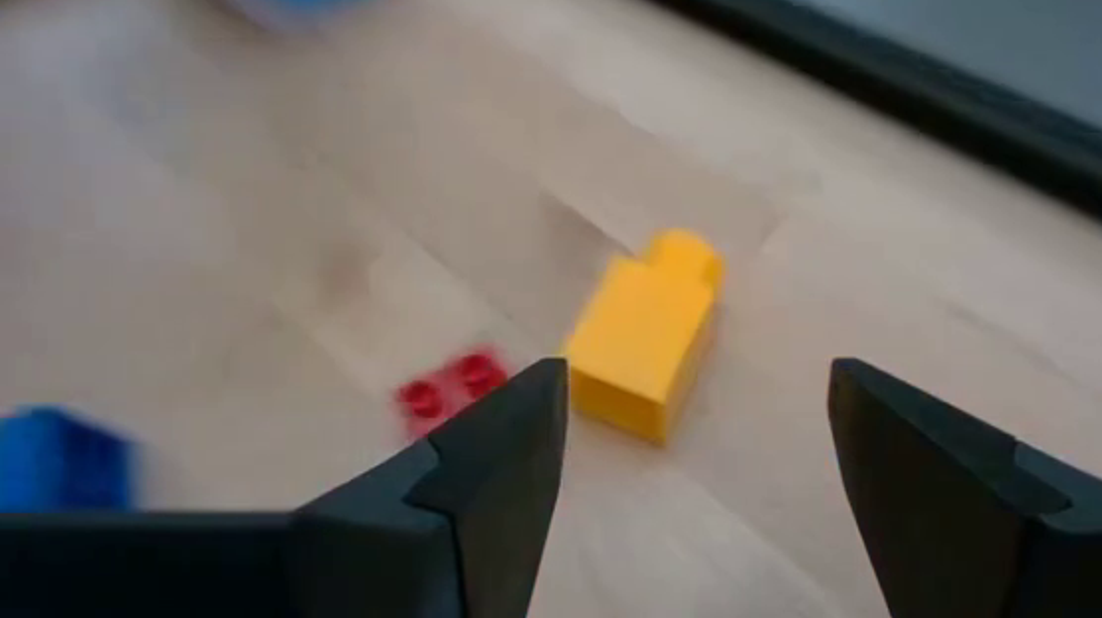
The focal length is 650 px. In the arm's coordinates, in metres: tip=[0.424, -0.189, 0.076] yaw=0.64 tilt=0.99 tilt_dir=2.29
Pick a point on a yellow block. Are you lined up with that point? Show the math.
Yellow block: pixel (645, 339)
Where the gripper would land if it went straight down: (714, 513)
Error right in the image ≈ -0.015 m
Error up in the image ≈ 0.036 m
Image right, in the arm's axes = (cos(yaw), sin(yaw)) = (cos(0.64), sin(0.64)) = (0.802, 0.597)
Image up, in the arm's axes = (-sin(yaw), cos(yaw)) = (-0.597, 0.802)
Move = error right * image right + error up * image up = -0.015 * (0.802, 0.597) + 0.036 * (-0.597, 0.802) = (-0.034, 0.020) m
Goal = tip + move = (0.424, -0.189) + (-0.034, 0.020) = (0.390, -0.169) m
Length of the move = sqrt((-0.034)^2 + 0.020^2) = 0.039 m
Lined up (within 0.02 m)? 0.039 >= 0.02, so no
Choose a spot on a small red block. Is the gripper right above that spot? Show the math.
Small red block: pixel (450, 389)
Where the gripper would land if it went straight down: (714, 513)
Error right in the image ≈ -0.072 m
Error up in the image ≈ 0.030 m
Image right, in the arm's axes = (cos(yaw), sin(yaw)) = (cos(0.64), sin(0.64)) = (0.802, 0.597)
Image up, in the arm's axes = (-sin(yaw), cos(yaw)) = (-0.597, 0.802)
Move = error right * image right + error up * image up = -0.072 * (0.802, 0.597) + 0.030 * (-0.597, 0.802) = (-0.076, -0.019) m
Goal = tip + move = (0.424, -0.189) + (-0.076, -0.019) = (0.348, -0.208) m
Length of the move = sqrt((-0.076)^2 + (-0.019)^2) = 0.078 m
Lined up (within 0.02 m)? 0.078 >= 0.02, so no
